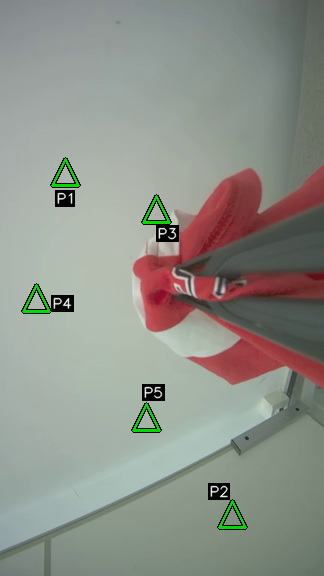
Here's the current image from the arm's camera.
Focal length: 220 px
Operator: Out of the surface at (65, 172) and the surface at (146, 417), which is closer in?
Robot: Closer: the surface at (65, 172)
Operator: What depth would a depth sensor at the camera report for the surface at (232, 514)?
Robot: Maybe 49.4 centimetres.
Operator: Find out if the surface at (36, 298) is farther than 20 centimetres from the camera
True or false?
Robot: True.
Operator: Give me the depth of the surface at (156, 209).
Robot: 41.3 centimetres.
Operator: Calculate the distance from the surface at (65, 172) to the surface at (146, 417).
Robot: ~59.5 centimetres
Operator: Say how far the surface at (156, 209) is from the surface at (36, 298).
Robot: I get 27.5 centimetres.
